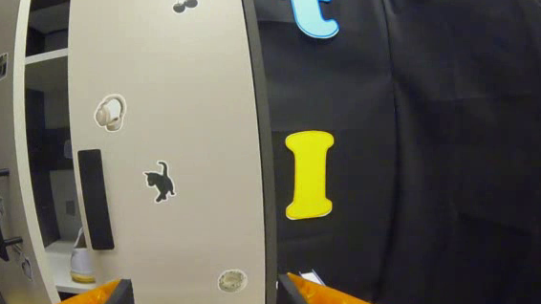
| the pale shoe @ 81,263 to the cabinet @ 147,127 dist | 12.3 inches |
| the pale shoe @ 81,263 depth estimate | 16.9 inches |
| the spot at 446,226 vs the spot at 97,207 nearer | The spot at 97,207 |
| closer to viewer the spot at 344,227 vs the spot at 221,153 | The spot at 221,153 |
| the cabinet @ 147,127 depth from viewpoint | 14.8 inches |
| lens-to-spot at 66,22 distance | 21.7 inches |
| the spot at 170,249 z-depth | 15.4 inches |
| the spot at 66,22 to the spot at 192,24 dist | 16.9 inches |
